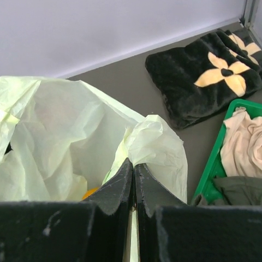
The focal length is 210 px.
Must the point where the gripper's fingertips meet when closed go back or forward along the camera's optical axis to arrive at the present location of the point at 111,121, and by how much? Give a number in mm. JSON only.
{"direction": "forward", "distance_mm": 173}

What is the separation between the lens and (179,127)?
510 mm

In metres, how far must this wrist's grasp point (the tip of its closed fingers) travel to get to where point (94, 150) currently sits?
0.21

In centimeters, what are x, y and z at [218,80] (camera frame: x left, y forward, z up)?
(-19.2, 46.4, 11.1)

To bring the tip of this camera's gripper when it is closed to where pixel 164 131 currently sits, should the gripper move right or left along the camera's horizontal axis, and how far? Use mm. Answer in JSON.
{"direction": "right", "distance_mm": 20}

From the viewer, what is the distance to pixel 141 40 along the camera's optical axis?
68.1 cm

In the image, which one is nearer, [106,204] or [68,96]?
[106,204]

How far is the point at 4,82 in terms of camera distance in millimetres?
256

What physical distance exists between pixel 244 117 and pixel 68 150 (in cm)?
36.4

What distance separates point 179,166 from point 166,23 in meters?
0.61

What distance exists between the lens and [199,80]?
0.48m

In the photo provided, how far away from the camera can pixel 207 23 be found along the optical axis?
659 mm

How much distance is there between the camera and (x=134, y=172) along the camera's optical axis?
0.12 meters

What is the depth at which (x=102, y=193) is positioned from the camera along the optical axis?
8.5cm

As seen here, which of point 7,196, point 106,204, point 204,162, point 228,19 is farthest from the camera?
point 228,19

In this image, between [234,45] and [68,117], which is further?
[234,45]

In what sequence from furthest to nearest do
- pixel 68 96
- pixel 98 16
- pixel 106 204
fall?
1. pixel 98 16
2. pixel 68 96
3. pixel 106 204

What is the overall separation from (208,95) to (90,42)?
0.40m

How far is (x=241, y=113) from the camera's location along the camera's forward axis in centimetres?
44.4

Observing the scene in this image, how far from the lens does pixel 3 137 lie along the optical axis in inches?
9.53

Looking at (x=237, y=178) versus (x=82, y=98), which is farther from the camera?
(x=237, y=178)

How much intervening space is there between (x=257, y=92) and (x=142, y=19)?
0.38 metres

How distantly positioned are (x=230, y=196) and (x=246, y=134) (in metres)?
0.14

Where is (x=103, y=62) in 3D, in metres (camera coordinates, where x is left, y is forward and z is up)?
(0.090, 0.718, 0.227)

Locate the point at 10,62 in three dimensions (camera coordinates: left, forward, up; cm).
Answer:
(38.0, 68.7, 21.5)

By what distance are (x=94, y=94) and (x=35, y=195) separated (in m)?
0.15

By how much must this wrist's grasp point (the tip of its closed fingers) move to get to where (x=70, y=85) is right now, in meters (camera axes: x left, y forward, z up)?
(0.081, 0.135, 0.081)
